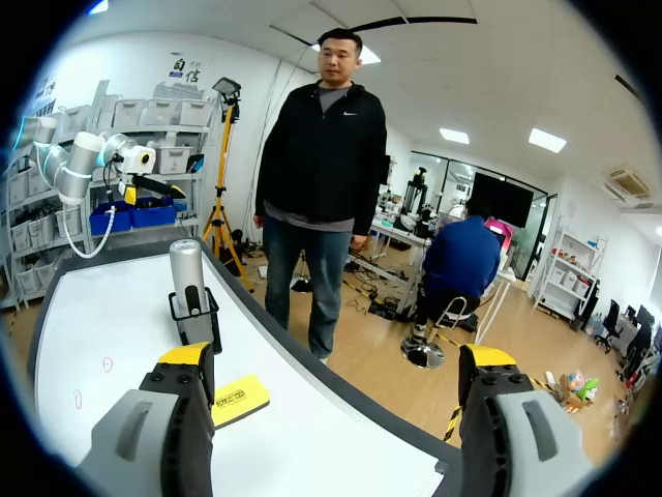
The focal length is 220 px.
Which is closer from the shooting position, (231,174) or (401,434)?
(401,434)

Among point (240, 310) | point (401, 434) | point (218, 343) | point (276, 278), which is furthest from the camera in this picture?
point (276, 278)

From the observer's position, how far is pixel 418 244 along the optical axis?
1.648 metres

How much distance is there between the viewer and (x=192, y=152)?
160.7 centimetres

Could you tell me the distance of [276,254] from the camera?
1038mm

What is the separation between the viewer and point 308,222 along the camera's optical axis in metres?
0.904

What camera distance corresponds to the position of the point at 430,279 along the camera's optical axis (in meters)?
1.274

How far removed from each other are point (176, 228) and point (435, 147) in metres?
5.993

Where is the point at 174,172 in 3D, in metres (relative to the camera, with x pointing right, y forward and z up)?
(-1.300, 1.302, 0.651)

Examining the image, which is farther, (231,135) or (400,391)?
(231,135)

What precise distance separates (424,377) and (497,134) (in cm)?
408.1

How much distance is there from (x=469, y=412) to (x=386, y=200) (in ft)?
9.484

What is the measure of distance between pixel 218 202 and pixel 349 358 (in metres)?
1.615

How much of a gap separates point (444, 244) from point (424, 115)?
3479mm

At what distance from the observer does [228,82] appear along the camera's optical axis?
45.53 inches

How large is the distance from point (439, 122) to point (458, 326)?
374.0 cm

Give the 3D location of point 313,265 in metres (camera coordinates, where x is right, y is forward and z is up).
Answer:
(-0.105, 1.015, -0.056)

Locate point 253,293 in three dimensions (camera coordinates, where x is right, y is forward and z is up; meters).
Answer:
(-0.739, 1.835, -0.357)

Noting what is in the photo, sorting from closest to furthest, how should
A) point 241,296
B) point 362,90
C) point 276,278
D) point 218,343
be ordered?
1. point 218,343
2. point 241,296
3. point 362,90
4. point 276,278

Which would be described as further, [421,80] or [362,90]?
[421,80]

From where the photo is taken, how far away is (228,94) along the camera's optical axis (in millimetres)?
1282

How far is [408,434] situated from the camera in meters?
0.233

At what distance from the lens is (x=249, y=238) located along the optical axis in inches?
109.59
